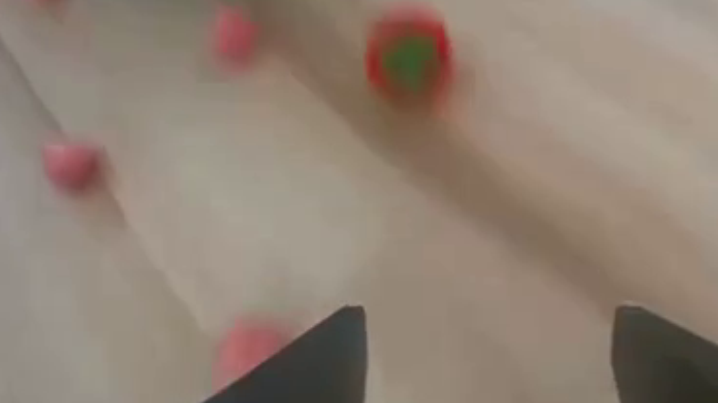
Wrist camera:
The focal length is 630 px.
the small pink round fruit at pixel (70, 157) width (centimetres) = 2.7
